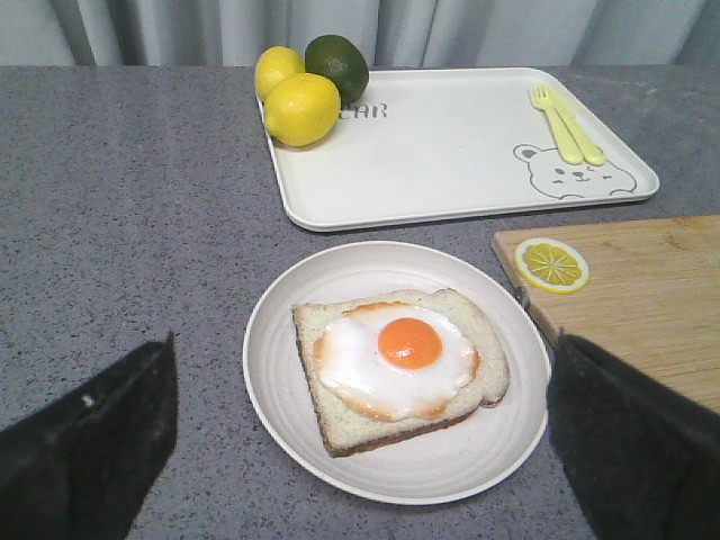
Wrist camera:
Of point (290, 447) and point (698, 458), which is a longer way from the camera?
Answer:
point (290, 447)
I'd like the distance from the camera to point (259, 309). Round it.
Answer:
~37 centimetres
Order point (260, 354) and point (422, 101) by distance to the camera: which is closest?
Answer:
point (260, 354)
